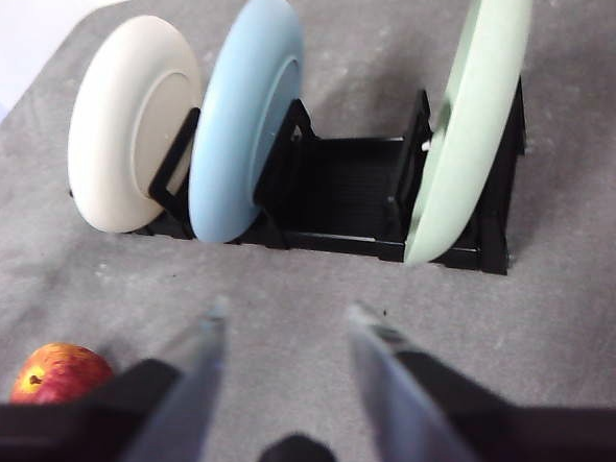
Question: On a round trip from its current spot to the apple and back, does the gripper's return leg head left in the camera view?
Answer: no

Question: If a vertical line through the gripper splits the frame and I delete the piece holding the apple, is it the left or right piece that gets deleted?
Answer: left

